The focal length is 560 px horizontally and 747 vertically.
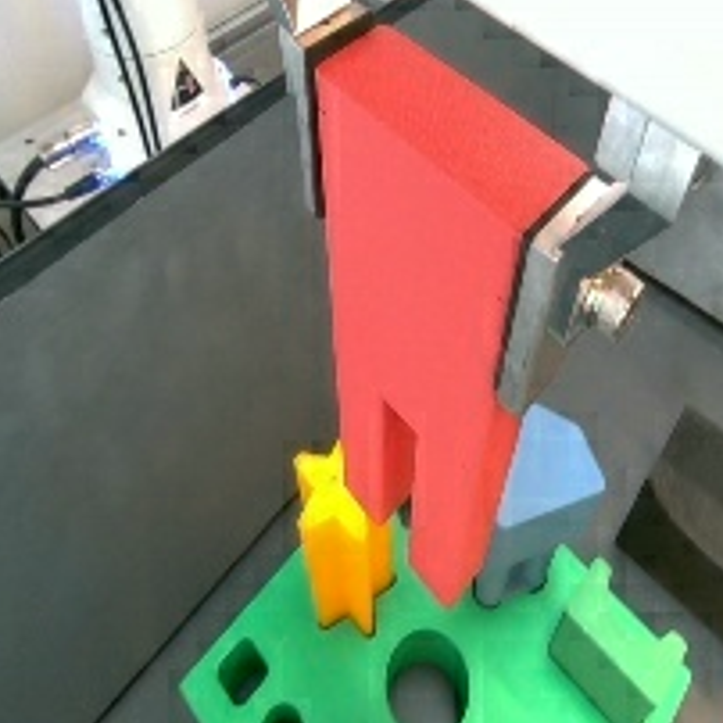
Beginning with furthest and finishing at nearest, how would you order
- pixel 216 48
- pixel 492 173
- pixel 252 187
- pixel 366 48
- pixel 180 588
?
pixel 216 48, pixel 252 187, pixel 180 588, pixel 366 48, pixel 492 173

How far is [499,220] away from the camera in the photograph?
0.112 meters

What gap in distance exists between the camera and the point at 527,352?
12.1cm

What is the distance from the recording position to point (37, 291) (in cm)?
37.5

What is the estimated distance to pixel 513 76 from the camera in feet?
1.954

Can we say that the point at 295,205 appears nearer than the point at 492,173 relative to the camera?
No

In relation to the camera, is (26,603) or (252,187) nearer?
(26,603)

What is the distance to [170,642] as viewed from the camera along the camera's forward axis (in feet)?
1.358

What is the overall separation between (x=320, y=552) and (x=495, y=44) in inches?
18.04

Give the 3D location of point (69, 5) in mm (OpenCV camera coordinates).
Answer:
(-387, -355, 768)

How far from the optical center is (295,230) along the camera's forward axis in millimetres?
467

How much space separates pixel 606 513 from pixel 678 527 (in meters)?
0.074

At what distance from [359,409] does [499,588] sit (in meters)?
0.184

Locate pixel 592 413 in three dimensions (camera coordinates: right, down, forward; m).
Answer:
(0.210, 0.035, 0.498)

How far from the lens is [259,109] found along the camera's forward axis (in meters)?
0.464

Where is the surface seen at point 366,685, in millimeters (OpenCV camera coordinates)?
(3, 152, 344)

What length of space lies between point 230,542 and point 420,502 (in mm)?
271

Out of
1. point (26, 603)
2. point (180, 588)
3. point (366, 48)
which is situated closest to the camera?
point (366, 48)

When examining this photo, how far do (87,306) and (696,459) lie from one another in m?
0.476

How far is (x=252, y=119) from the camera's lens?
453 millimetres

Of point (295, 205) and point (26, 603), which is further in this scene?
point (295, 205)

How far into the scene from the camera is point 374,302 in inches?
6.49

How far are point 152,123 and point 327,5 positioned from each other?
47.0cm
